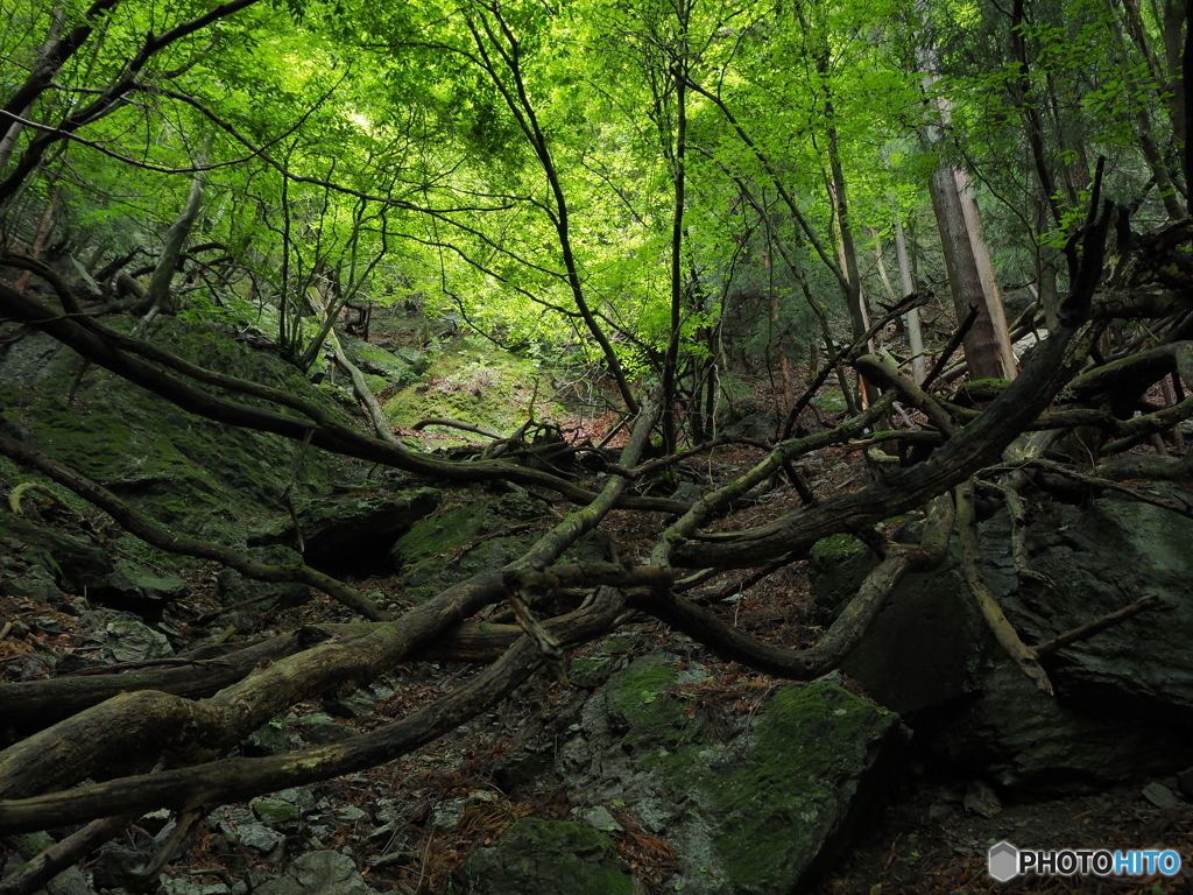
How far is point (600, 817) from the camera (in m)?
3.590
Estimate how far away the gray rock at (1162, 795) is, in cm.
328.3
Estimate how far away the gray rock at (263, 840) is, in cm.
330.9
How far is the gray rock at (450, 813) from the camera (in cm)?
382.0
